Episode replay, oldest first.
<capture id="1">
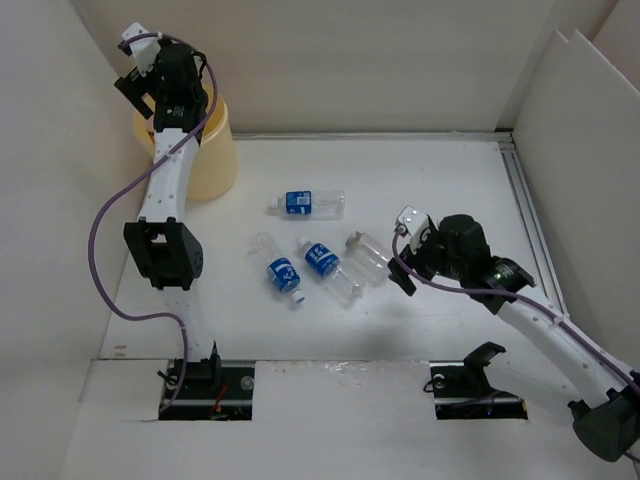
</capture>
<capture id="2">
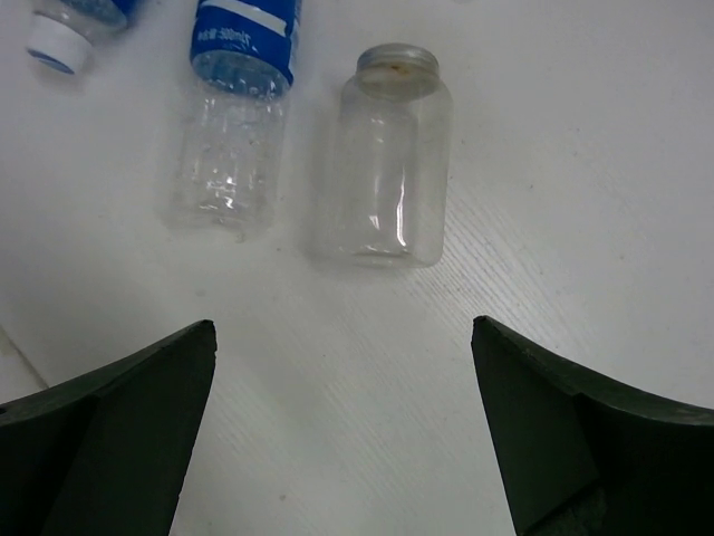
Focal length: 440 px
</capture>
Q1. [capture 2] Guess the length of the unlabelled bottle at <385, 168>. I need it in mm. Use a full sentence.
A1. The span of the unlabelled bottle at <385, 168> along its longest direction is 138 millimeters.

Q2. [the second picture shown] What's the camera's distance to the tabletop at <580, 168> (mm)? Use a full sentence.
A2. The tabletop at <580, 168> appears at a camera distance of 328 millimeters.

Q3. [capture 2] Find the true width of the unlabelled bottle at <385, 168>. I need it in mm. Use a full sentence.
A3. The physical width of the unlabelled bottle at <385, 168> comes out to 97 millimeters.

